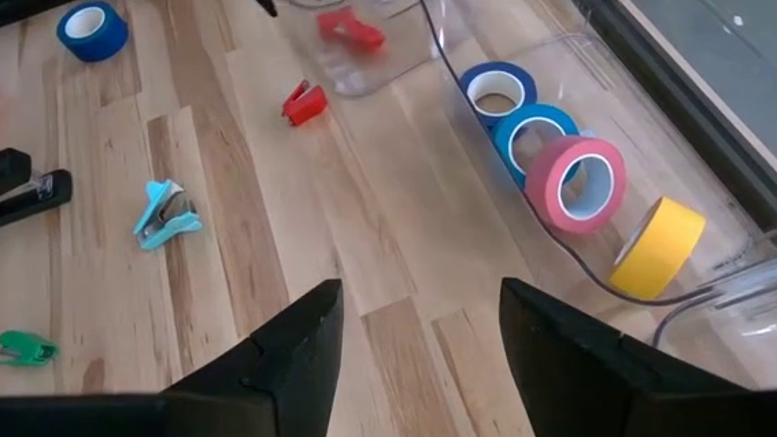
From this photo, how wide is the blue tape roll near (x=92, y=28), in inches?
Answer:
About 2.6 inches.
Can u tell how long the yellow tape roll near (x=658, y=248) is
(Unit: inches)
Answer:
About 2.3 inches.
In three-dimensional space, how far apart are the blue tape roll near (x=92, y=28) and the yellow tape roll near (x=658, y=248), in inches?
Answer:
About 21.8 inches.
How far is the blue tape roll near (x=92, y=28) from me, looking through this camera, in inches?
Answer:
About 18.3 inches.
